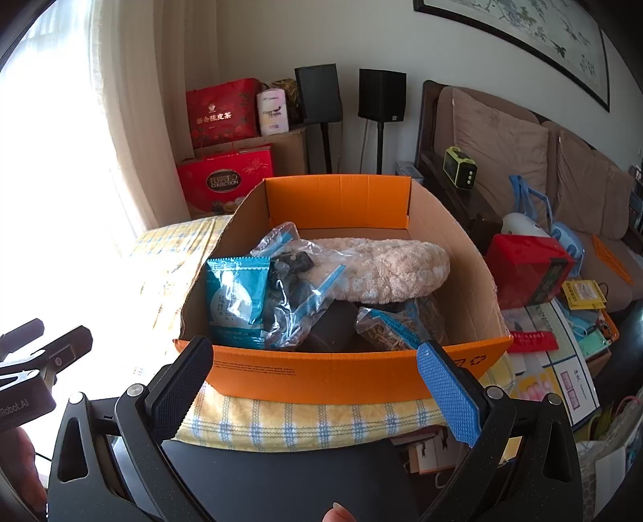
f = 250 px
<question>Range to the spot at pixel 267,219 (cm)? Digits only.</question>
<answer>39.7</answer>
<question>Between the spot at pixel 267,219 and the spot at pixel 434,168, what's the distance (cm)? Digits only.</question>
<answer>66.2</answer>
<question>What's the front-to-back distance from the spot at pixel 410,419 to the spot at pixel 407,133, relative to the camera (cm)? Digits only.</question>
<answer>82.7</answer>
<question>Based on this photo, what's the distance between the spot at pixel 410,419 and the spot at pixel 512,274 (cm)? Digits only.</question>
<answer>28.6</answer>
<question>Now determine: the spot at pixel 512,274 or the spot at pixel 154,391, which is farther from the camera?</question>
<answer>spot at pixel 512,274</answer>
